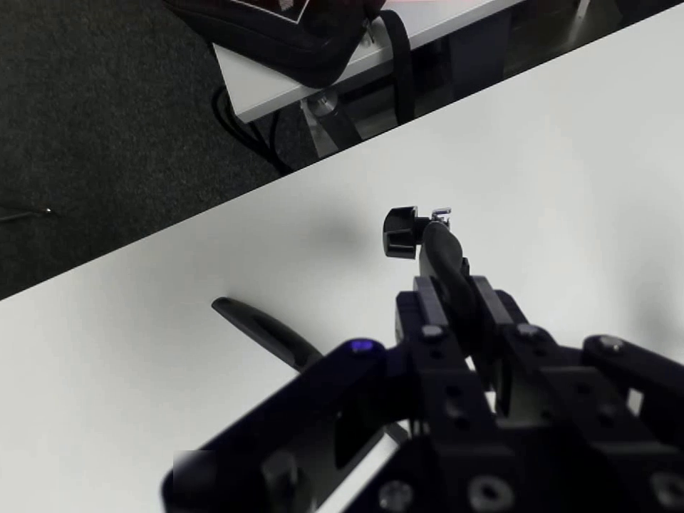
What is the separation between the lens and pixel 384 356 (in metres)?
0.121

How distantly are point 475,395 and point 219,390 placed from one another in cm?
45.0

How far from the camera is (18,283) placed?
1503 mm

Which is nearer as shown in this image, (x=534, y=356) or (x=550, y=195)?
(x=534, y=356)

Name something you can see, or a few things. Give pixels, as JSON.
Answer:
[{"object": "can opener", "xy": [441, 249]}]

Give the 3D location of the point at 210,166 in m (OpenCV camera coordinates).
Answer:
(-0.370, -0.255, 1.394)

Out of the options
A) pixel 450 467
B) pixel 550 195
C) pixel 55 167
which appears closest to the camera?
pixel 450 467

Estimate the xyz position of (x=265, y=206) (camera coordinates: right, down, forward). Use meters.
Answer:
(-0.081, -0.053, 0.522)

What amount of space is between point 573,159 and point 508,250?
10.6cm

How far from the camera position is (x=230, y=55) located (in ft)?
1.746

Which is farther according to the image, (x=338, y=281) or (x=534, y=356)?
(x=338, y=281)

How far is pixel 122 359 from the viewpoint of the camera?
0.537m

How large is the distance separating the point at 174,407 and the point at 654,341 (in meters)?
0.464

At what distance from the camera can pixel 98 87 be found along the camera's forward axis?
1523 mm

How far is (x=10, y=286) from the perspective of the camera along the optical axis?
1.510m

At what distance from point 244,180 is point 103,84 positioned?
0.577 m

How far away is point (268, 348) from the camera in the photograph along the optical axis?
0.469 m

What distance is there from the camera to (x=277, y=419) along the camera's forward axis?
0.098 metres
